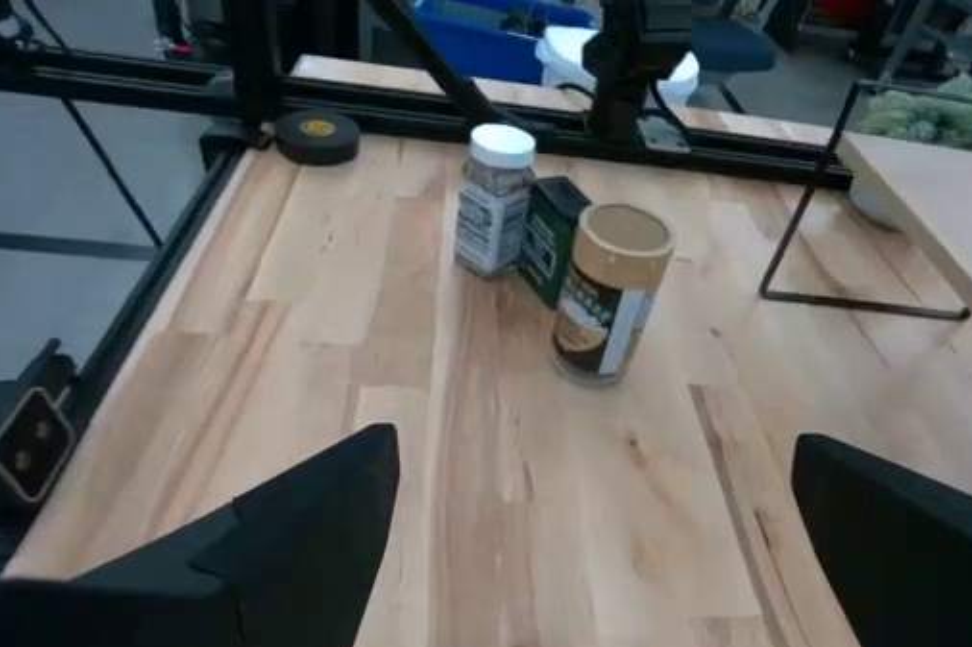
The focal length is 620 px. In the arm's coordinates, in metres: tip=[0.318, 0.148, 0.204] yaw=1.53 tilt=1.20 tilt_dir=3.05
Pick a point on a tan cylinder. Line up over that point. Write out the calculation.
Tan cylinder: at (625, 239)
Spot straight below the gripper: below the picture
Gap right in the picture ≈ 0.054 m
Gap up in the picture ≈ 0.254 m
Picture right, in the arm's axes = (cos(yaw), sin(yaw)) = (cos(1.53), sin(1.53)) = (0.041, 0.999)
Picture up, in the arm's axes = (-sin(yaw), cos(yaw)) = (-0.999, 0.041)
Move = gap right · picture right + gap up · picture up = 0.054 · (0.041, 0.999) + 0.254 · (-0.999, 0.041) = (-0.252, 0.064) m
New position = tip + move = (0.318, 0.148) + (-0.252, 0.064) = (0.066, 0.212) m
Length of the move = √((-0.252)² + 0.064²) = 0.260 m
Lined up before the move (within 0.02 m)? 0.260 ≥ 0.02, so no
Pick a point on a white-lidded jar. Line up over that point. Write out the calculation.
White-lidded jar: at (496, 171)
Spot straight below the gripper: below the picture
Gap right in the picture ≈ -0.028 m
Gap up in the picture ≈ 0.333 m
Picture right, in the arm's axes = (cos(yaw), sin(yaw)) = (cos(1.53), sin(1.53)) = (0.041, 0.999)
Picture up, in the arm's axes = (-sin(yaw), cos(yaw)) = (-0.999, 0.041)
Move = gap right · picture right + gap up · picture up = -0.028 · (0.041, 0.999) + 0.333 · (-0.999, 0.041) = (-0.334, -0.014) m
New position = tip + move = (0.318, 0.148) + (-0.334, -0.014) = (-0.016, 0.134) m
Length of the move = √((-0.334)² + (-0.014)²) = 0.334 m
Lined up before the move (within 0.02 m)? 0.334 ≥ 0.02, so no
